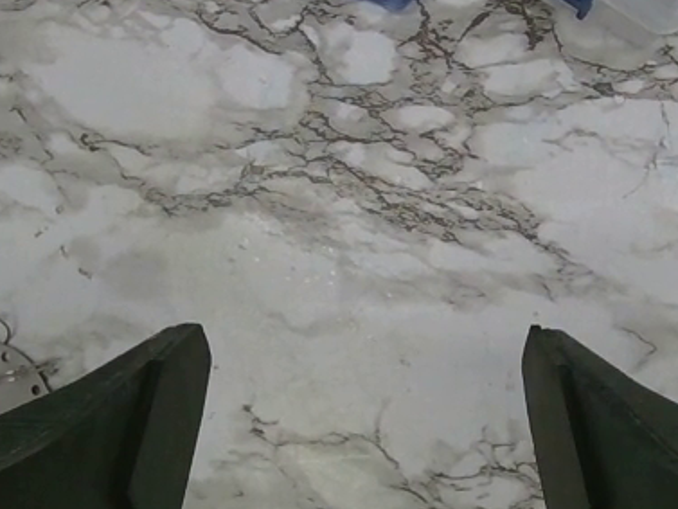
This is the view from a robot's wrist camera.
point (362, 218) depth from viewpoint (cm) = 27.4
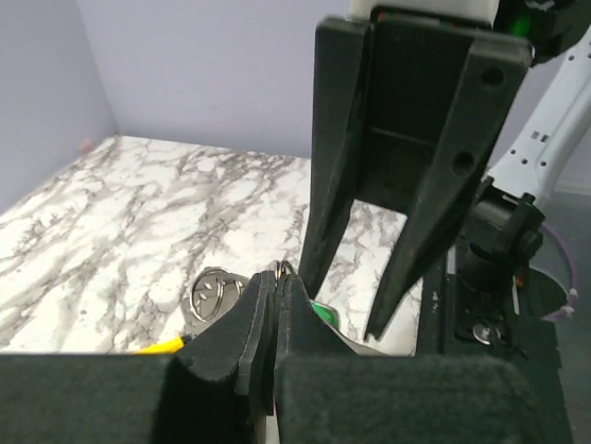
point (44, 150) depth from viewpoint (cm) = 79.4
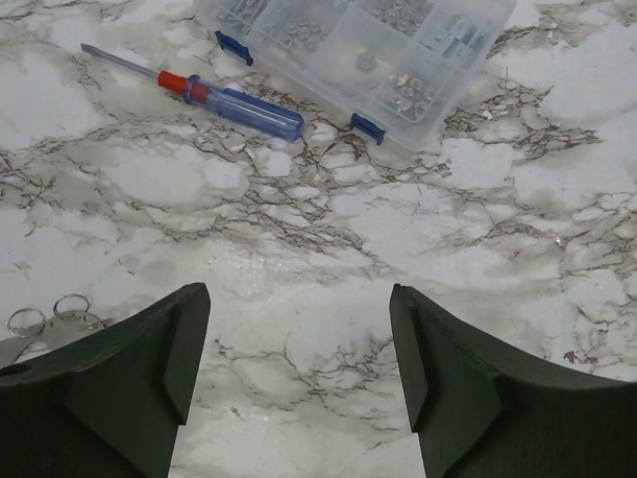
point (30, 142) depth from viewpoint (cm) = 33.6
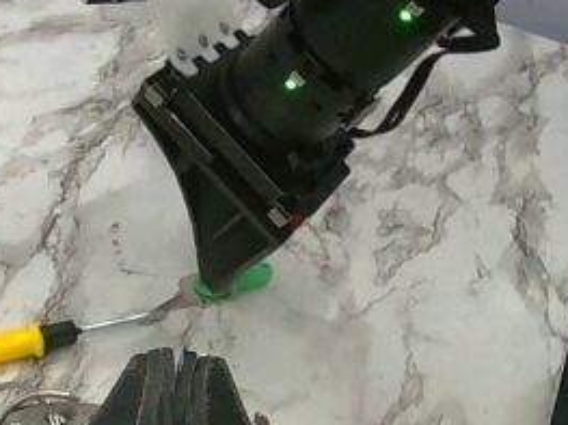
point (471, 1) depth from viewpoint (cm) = 32.5
